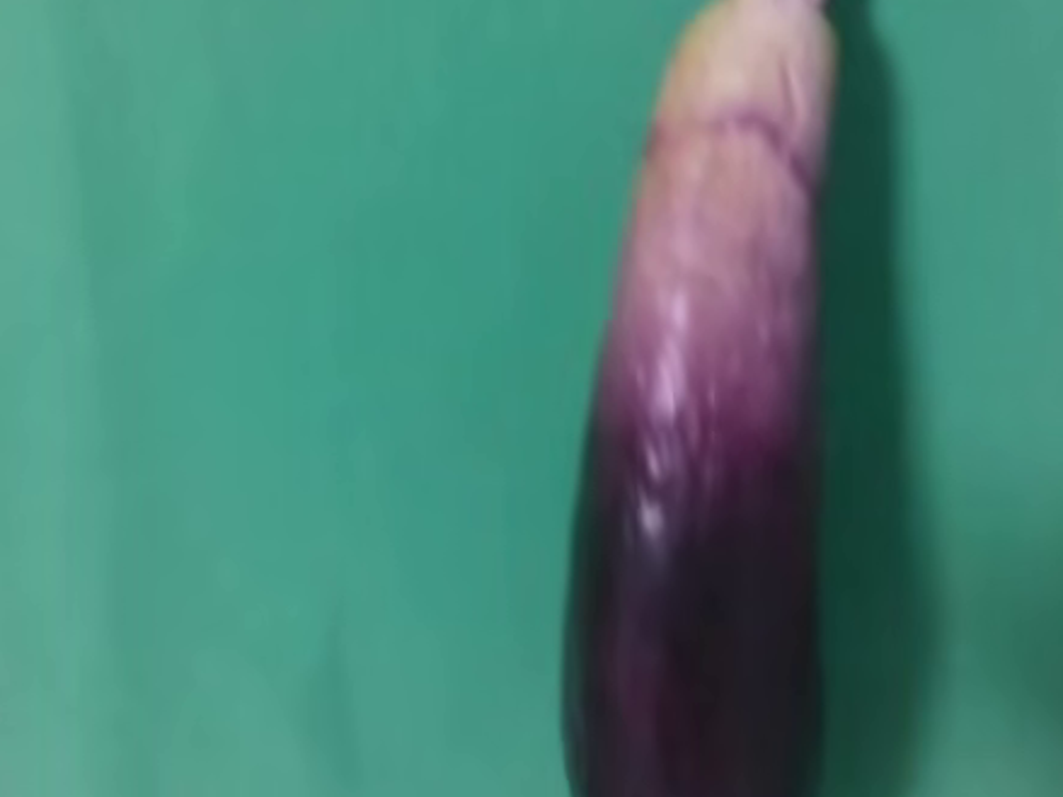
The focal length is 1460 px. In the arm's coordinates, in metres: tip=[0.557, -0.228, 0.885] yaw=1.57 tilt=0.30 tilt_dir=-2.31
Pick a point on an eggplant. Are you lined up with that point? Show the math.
Eggplant: at (688, 652)
Spot straight below the gripper: (655, 408)
Gap right in the picture ≈ 0.006 m
Gap up in the picture ≈ -0.036 m
Picture right, in the arm's axes = (cos(yaw), sin(yaw)) = (cos(1.57), sin(1.57)) = (0.001, 1.000)
Picture up, in the arm's axes = (-sin(yaw), cos(yaw)) = (-1.000, 0.001)
Move = gap right · picture right + gap up · picture up = 0.006 · (0.001, 1.000) + (-0.036) · (-1.000, 0.001) = (0.036, 0.006) m
New position = tip + move = (0.557, -0.228) + (0.036, 0.006) = (0.593, -0.222) m
Length of the move = √(0.036² + 0.006²) = 0.036 m
Lined up (within 0.02 m)? 0.036 ≥ 0.02, so no
